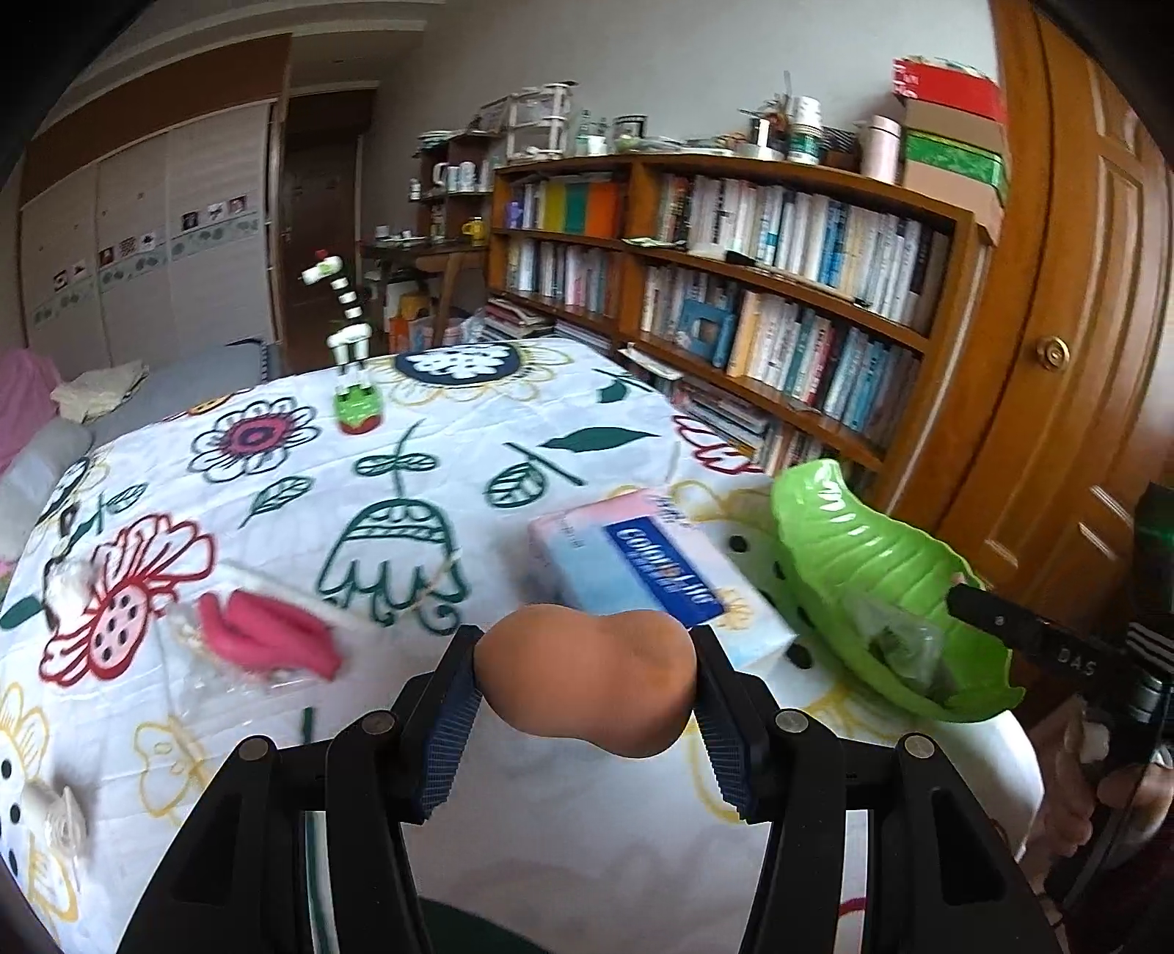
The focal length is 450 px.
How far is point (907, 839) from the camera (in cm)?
4.3
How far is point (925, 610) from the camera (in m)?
0.270
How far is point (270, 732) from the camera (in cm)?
16.4
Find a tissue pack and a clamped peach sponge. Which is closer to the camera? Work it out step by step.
Tissue pack: pixel (629, 551), depth ≈ 22.4 cm
Clamped peach sponge: pixel (613, 684), depth ≈ 9.5 cm
Comparison: 9.5 < 22.4
Closer to the camera: clamped peach sponge
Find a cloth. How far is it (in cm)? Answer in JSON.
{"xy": [564, 842], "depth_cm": 15.6}
